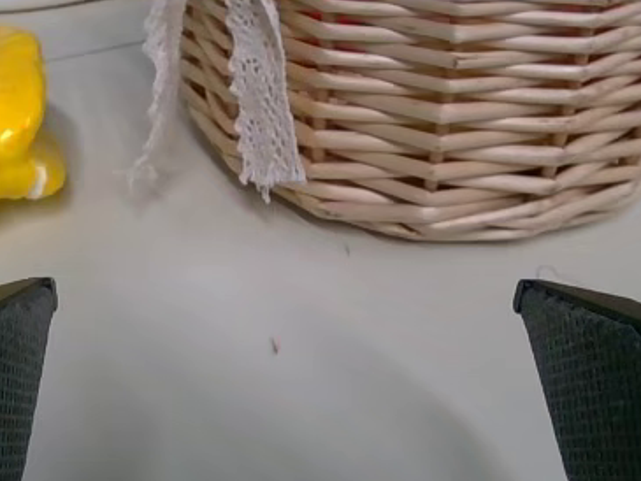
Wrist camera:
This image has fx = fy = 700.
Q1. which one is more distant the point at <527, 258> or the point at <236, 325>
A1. The point at <527, 258>.

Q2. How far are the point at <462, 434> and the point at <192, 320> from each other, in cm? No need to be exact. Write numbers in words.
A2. Eight centimetres.

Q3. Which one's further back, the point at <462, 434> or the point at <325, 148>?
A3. The point at <325, 148>.

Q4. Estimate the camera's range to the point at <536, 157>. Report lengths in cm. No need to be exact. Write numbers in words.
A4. Twenty centimetres.

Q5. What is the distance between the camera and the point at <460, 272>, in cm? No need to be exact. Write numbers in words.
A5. Twenty-one centimetres.

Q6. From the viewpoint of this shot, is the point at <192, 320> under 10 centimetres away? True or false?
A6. False.

